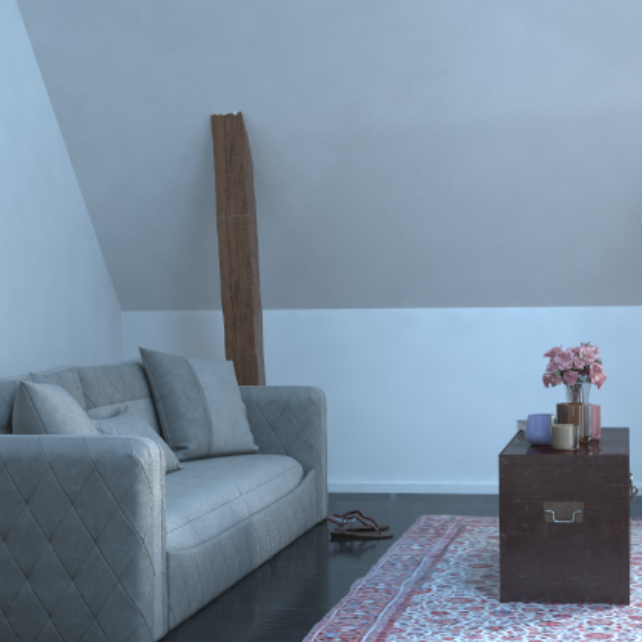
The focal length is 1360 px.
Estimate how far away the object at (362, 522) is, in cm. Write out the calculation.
Edge pixels: (329, 526), (388, 526)
Actual size ≈ 25.7 cm
Size in pixels = 388 − 329 = 59 px
Distance from the camera = focal length × actual size / size in pixels = 1360 × 25.7 / 59 = 592.4 cm
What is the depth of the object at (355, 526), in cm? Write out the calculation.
Edge pixels: (329, 526), (388, 526)
Actual size ≈ 25.1 cm
Size in pixels = 388 − 329 = 59 px
Distance from the camera = focal length × actual size / size in pixels = 1360 × 25.1 / 59 = 578.6 cm
